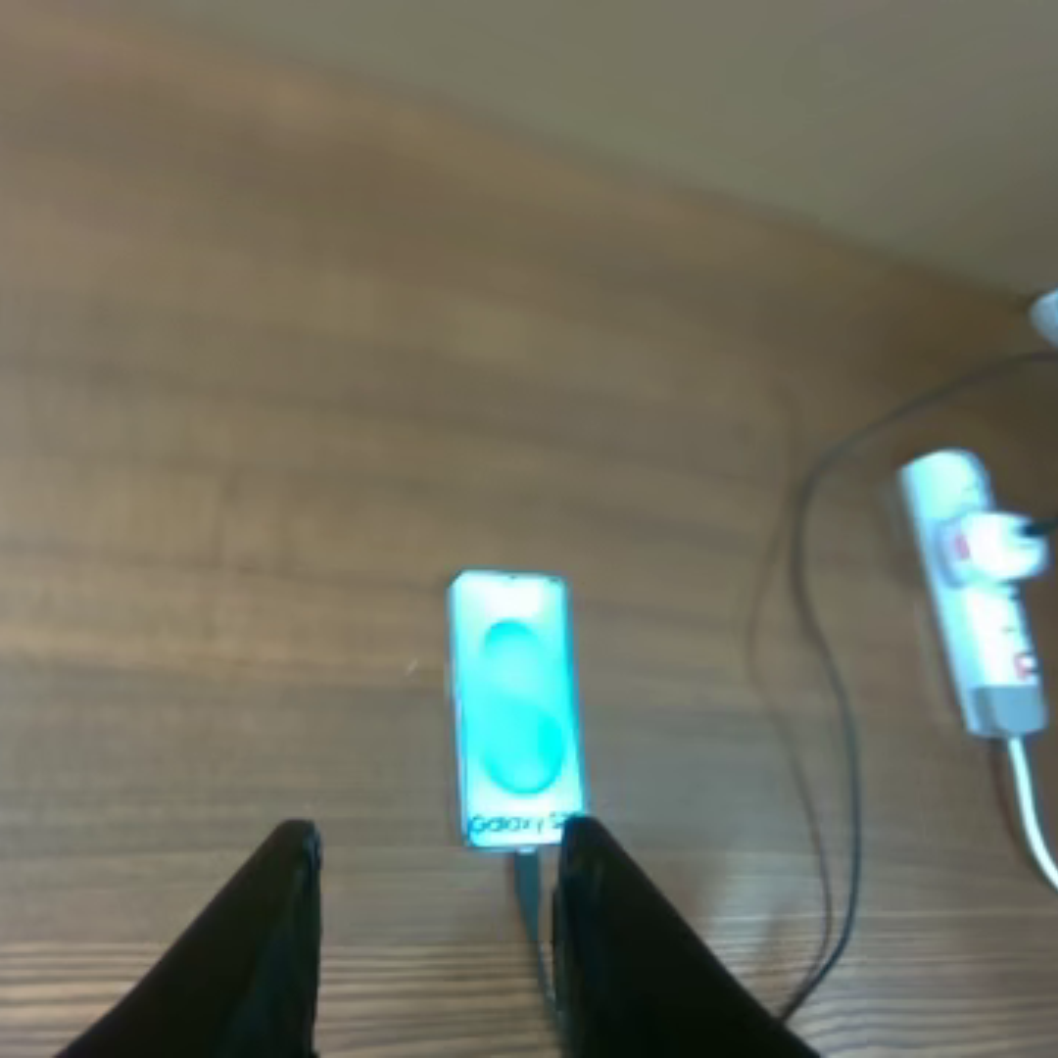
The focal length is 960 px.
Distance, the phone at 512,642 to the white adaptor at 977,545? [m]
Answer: 0.348 metres
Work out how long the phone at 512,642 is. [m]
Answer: 0.144 metres
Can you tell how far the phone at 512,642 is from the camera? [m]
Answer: 0.517 metres
